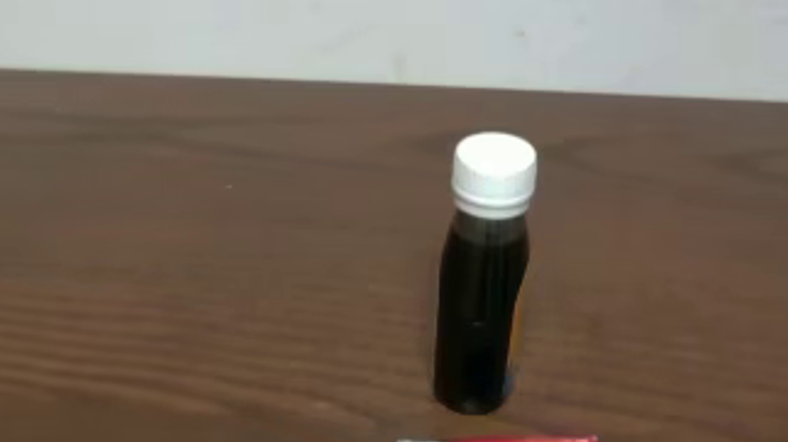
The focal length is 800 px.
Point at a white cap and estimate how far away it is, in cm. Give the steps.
Position in the image: (496, 157)
Endpoints: (454, 175), (535, 175)
Size in the image = 535 − 454 = 81 px
Real size ≈ 2.8 cm
Distance from the camera = focal length × real size ÷ size in the image = 800 × 2.8 ÷ 81 = 27.7 cm
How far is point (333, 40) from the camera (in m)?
0.609
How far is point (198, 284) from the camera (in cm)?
40.8
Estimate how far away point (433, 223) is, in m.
0.454
